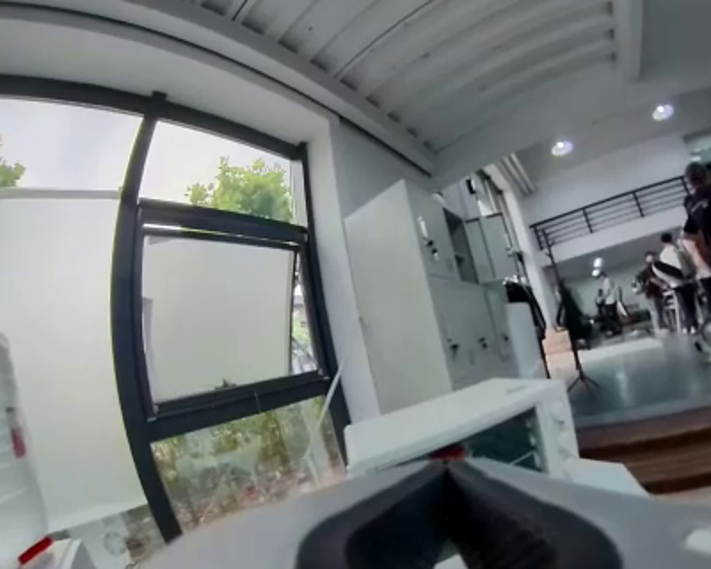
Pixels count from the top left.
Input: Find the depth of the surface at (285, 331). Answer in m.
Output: Roughly 1.50 m
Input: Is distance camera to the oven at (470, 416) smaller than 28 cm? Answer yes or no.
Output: No
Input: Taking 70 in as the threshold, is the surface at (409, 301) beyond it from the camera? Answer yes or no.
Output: No
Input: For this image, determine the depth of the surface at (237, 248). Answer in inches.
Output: Roughly 55 in
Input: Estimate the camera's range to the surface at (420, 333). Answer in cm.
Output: Roughly 100 cm
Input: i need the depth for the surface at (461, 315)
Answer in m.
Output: Roughly 1.09 m
